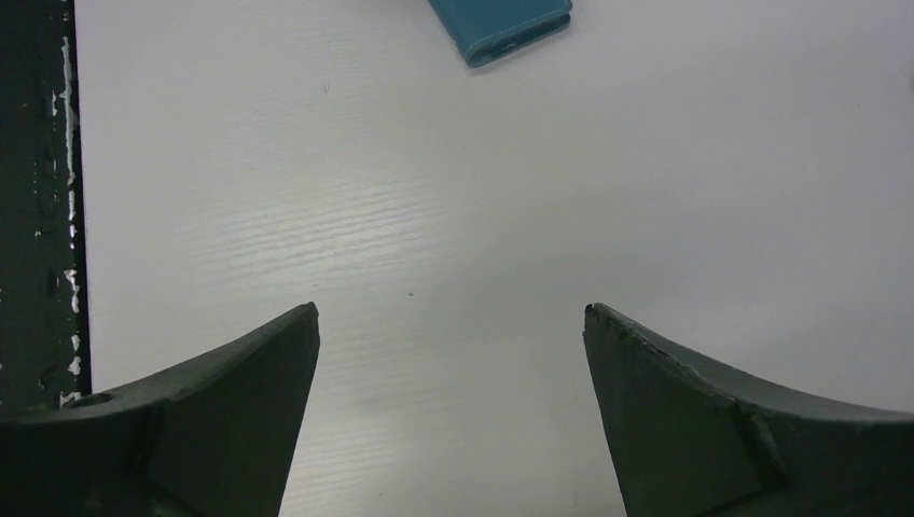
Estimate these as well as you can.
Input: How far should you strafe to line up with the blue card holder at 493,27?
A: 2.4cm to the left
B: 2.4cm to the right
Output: B
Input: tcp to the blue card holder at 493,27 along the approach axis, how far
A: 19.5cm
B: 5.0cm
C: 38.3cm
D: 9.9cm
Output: A
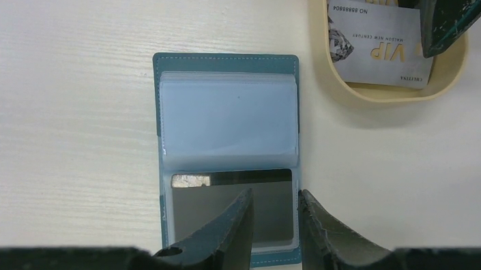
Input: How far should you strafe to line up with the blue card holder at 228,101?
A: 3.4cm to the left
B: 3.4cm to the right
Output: A
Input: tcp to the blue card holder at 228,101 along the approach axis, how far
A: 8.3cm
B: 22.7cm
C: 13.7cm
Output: A
